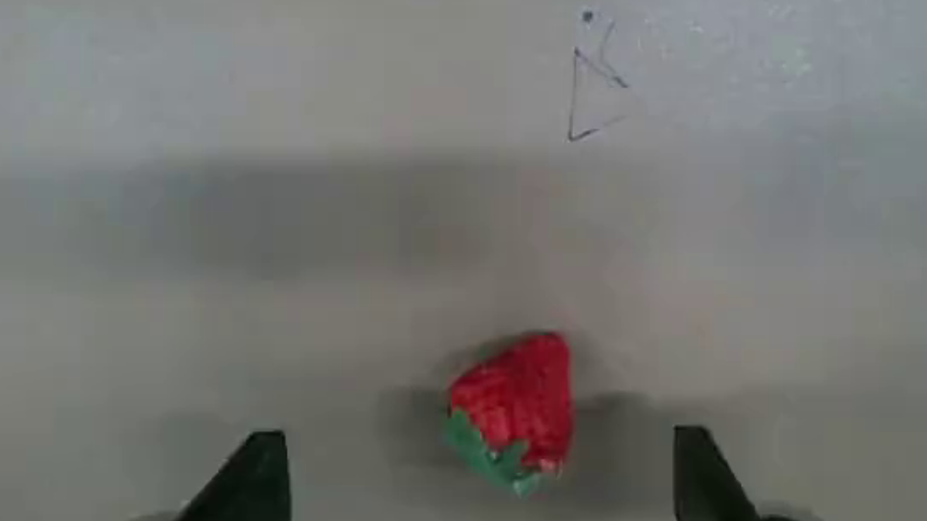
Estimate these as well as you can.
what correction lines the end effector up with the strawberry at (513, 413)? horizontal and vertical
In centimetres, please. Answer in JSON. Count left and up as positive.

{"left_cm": -0.6, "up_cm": 0.6}

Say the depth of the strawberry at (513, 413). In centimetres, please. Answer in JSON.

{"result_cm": 15.2}

